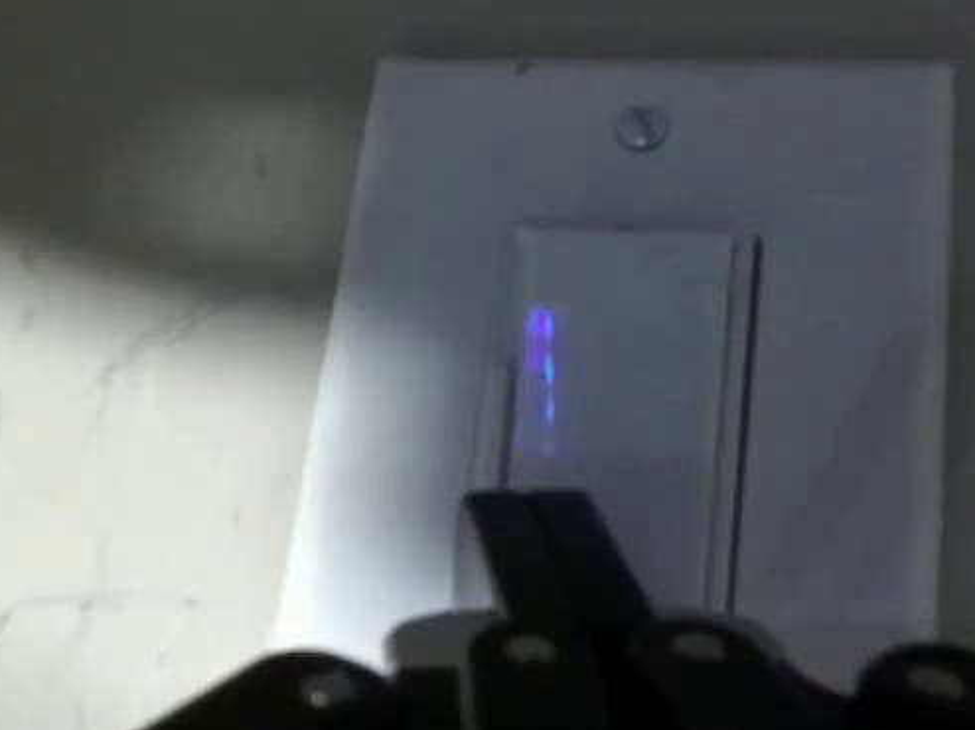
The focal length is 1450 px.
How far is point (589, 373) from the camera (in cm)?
19.4
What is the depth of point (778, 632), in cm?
17.8
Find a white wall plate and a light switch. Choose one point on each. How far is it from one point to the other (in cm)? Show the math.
White wall plate: at (843, 340), depth ≈ 18.7 cm
Light switch: at (632, 362), depth ≈ 19.3 cm
Gap across the image ≈ 2.6 cm
Depth gap = 19.3 - 18.7 = 0.6 cm
Straight-line distance = √(gap across the image² + depth gap²) = √(2.6² + 0.6²) = 2.7 cm
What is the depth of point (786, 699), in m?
0.12
